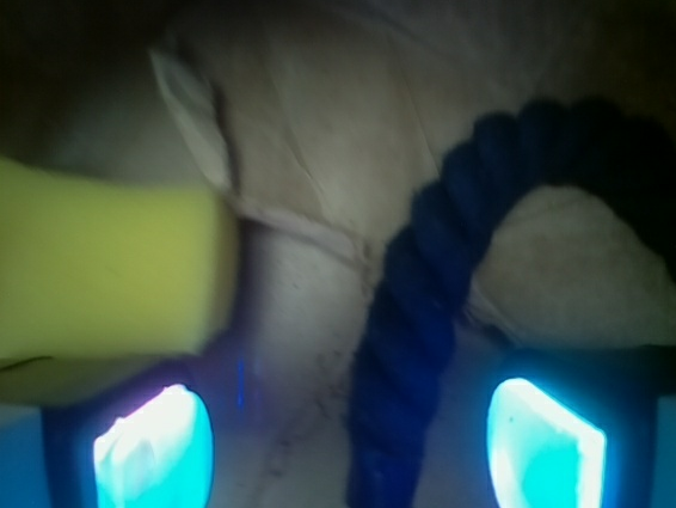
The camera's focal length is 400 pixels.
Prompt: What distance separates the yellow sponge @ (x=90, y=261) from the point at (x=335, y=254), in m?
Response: Looks like 0.046 meters.

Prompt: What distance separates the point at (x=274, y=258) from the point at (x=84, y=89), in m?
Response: Looks like 0.056 meters.

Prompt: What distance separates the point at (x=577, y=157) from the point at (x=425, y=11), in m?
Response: Looks like 0.045 meters.

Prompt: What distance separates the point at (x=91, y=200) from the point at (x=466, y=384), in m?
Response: Looks like 0.078 meters.

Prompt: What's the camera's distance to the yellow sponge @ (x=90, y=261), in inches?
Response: 2.3 inches from the camera.

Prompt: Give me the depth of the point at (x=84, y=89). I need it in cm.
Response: Depth: 8.2 centimeters.

